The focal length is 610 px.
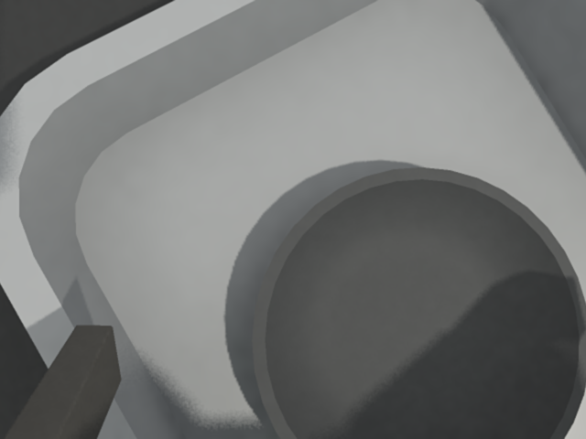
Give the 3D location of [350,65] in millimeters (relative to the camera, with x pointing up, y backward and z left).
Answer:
(43, -168, -16)

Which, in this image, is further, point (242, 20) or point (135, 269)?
point (135, 269)

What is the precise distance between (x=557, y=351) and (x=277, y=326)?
2.75 inches

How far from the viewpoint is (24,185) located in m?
0.124

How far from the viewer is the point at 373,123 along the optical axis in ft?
0.545

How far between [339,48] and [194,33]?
5.3 centimetres

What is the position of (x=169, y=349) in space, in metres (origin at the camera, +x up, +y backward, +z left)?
(-0.033, -0.156, 0.031)

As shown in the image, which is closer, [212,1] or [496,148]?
[212,1]

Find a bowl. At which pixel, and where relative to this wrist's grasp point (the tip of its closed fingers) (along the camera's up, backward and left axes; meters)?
(421, 316), offset (0.000, -0.049, -0.011)

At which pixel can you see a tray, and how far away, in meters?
[312,104], 0.166 meters

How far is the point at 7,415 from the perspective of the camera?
0.155 m

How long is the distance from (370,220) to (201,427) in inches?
2.66

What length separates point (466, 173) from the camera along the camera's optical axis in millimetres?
166

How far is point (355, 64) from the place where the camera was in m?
0.168

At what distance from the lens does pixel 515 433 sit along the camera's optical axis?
0.483 feet

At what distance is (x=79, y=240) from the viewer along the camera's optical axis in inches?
6.22

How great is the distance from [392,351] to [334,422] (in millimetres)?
23

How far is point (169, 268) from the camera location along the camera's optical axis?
158 mm
